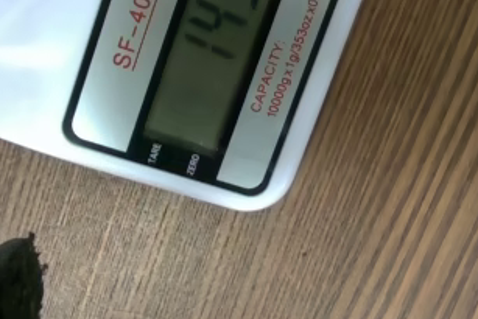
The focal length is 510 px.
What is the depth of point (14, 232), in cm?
15.4
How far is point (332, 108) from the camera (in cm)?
15.3
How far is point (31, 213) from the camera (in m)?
0.15
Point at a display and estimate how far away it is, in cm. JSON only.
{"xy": [190, 111], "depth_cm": 13.2}
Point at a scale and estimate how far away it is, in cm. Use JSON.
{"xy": [136, 53], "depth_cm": 12.7}
